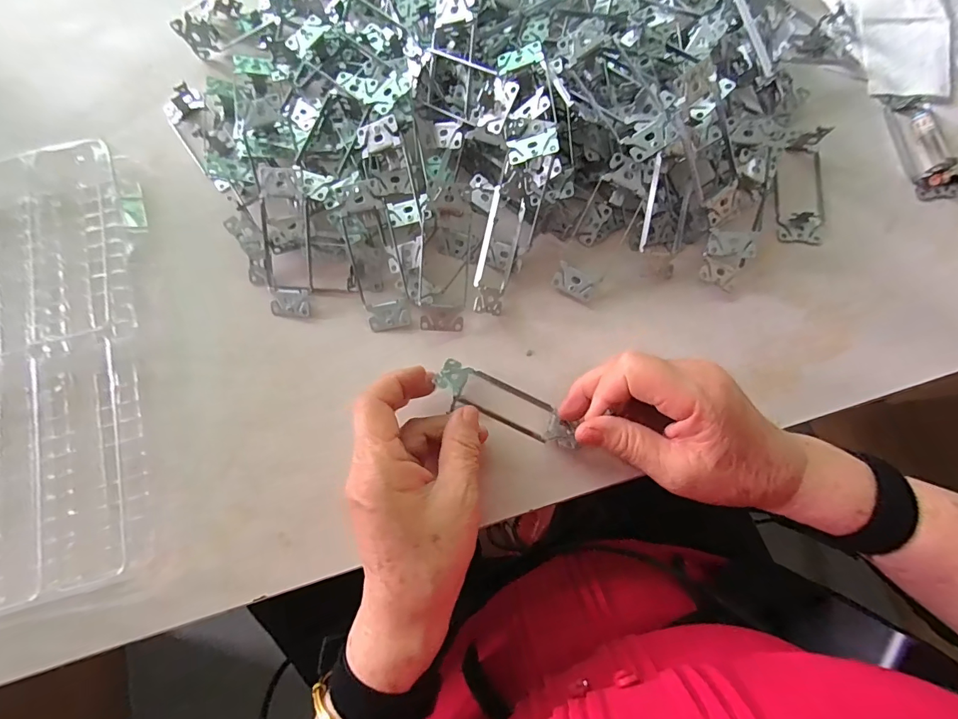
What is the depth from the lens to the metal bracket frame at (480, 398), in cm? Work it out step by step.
Edge pixels: (435, 377), (574, 433)
True size across the line of sight ≈ 10.7 cm
Size in pixels = √((574 − 435)² + (433 − 377)²) = 150 px
Focal length ≈ 440 px
Distance from the camera = focal length × true size / size in pixels = 440 × 10.7 / 150 = 31.4 cm
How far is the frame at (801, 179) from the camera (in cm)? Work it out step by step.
Edge pixels: (803, 132), (797, 243)
True size across the line of sight ≈ 8.9 cm
Size in pixels = √((803 − 797)² + (243 − 132)²) = 111 px
Distance from the camera = focal length × true size / size in pixels = 440 × 8.9 / 111 = 35.3 cm
